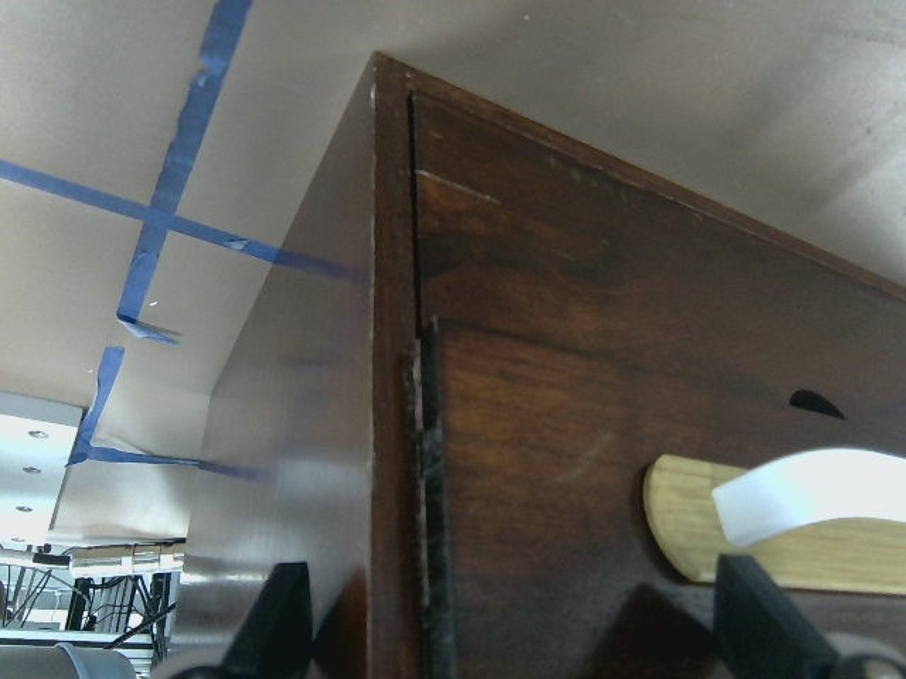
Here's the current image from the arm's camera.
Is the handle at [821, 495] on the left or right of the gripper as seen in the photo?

Right!

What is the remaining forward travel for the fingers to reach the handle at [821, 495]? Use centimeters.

Approx. 0.7 cm.

